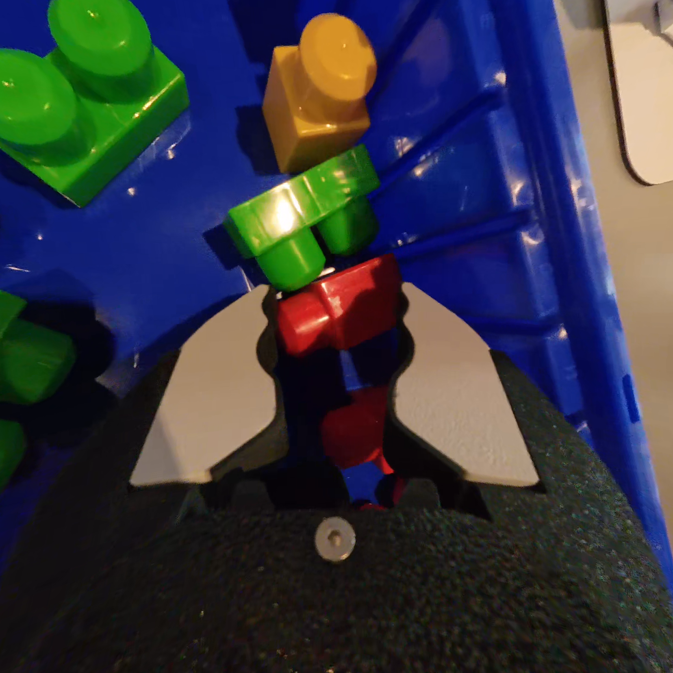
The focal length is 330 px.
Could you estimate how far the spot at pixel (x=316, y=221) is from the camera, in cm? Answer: about 12.5 centimeters
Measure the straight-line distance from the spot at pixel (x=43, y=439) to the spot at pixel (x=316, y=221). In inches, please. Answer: about 5.5 inches
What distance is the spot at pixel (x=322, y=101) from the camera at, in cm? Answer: about 10.8 centimeters
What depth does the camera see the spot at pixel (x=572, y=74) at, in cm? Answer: about 20.5 centimeters
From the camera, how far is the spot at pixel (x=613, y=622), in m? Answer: about 0.046 meters
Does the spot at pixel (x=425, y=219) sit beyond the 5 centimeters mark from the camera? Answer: yes
